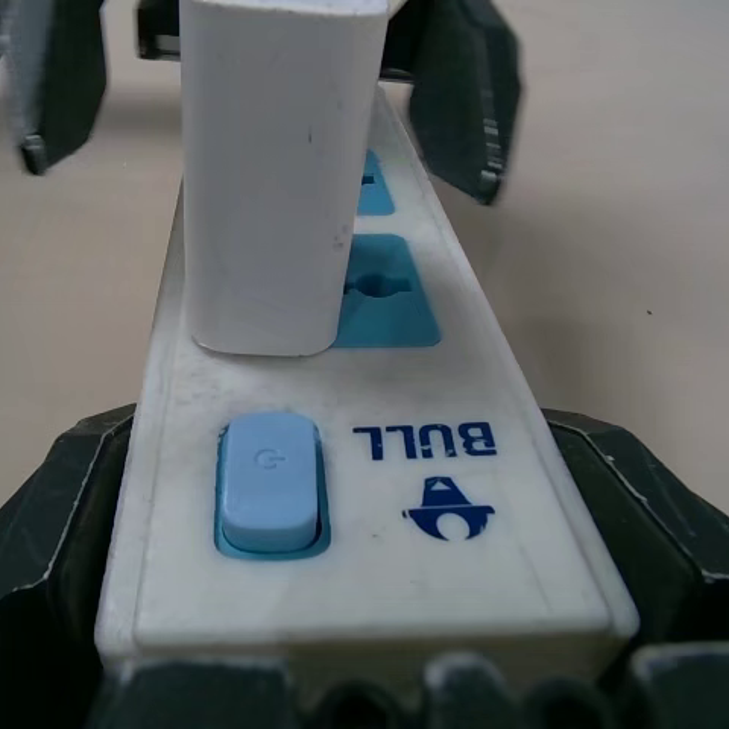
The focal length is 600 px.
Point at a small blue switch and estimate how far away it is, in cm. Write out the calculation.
Position in the image: (269, 463)
Opposite edges: (219, 482), (318, 482)
Span in pixels = 318 - 219 = 99 px
Physical span ≈ 1.1 cm
Depth = focal length · physical span / span in pixels = 600 · 1.1 / 99 = 6.7 cm
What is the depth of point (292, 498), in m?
0.06
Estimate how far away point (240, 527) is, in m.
0.06
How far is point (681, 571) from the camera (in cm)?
5.8
